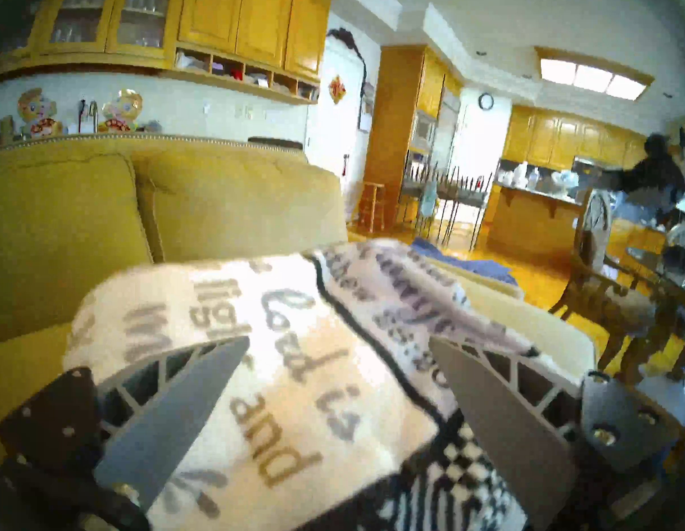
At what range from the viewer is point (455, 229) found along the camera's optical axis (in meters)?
4.164

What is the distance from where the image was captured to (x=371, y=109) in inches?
139.64

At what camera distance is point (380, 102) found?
3.495m

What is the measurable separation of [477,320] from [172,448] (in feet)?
0.806

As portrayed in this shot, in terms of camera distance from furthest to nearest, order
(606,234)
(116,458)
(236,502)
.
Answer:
(606,234), (236,502), (116,458)

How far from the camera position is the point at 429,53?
3.099 meters

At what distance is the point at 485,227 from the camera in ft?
13.312

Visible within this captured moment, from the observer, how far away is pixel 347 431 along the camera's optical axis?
5.96 inches

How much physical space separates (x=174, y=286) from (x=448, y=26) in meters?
4.201

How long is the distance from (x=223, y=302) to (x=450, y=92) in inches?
191.14

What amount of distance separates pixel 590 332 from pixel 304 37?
326.0cm

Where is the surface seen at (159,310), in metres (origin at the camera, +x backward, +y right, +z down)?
(-0.170, -0.121, 0.030)

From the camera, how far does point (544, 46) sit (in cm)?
260.2

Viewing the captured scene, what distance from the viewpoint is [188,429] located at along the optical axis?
0.074 metres

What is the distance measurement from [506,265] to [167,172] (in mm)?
3532

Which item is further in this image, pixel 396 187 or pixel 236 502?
pixel 396 187

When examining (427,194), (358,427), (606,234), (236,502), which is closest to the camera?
(236,502)

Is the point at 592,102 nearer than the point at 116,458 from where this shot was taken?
No

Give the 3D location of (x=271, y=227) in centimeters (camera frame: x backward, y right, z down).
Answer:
(-68.8, -17.9, -9.5)

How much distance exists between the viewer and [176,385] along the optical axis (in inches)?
2.75

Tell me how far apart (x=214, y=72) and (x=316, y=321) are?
219.7 cm

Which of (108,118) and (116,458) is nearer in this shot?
(116,458)

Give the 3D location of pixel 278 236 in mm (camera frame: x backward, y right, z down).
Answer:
(-701, -163, -75)
